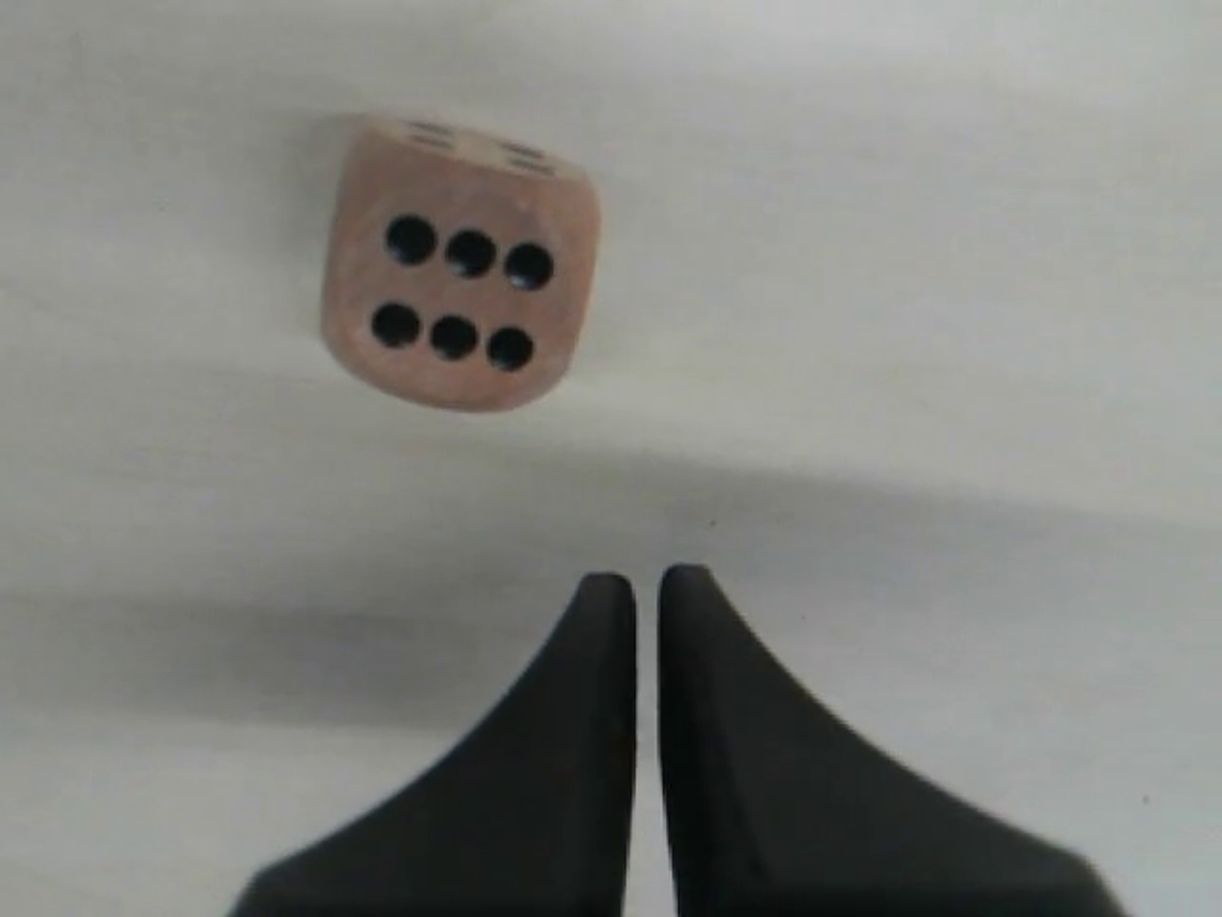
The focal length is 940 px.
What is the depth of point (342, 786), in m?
0.159
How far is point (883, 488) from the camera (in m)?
0.154
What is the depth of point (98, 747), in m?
0.149
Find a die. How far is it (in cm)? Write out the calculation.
Pixel: (464, 230)
Opposite edges: (330, 243), (588, 295)
Span in pixels = √((588 − 330)² + (295 − 243)²) = 263 px
Physical span ≈ 2.9 cm
Depth = focal length × physical span / span in pixels = 940 × 2.9 / 263 = 10.4 cm
